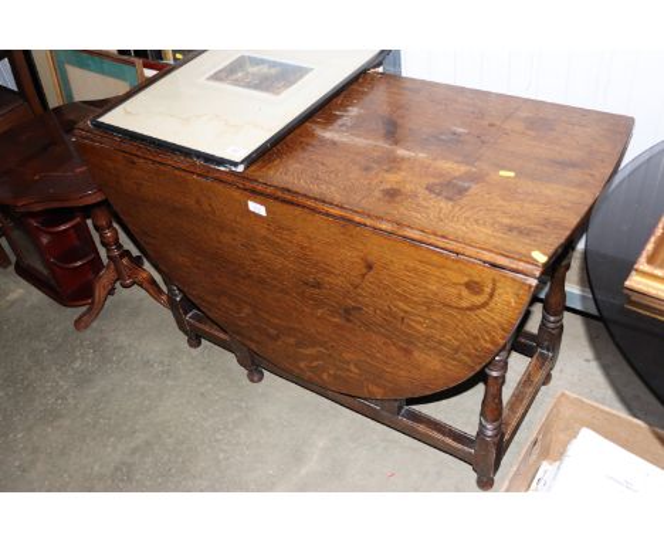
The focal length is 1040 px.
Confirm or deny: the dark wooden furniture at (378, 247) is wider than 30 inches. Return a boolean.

true

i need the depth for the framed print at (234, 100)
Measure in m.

2.727 meters

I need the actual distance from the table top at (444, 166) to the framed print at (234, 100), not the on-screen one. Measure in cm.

60.9 centimeters

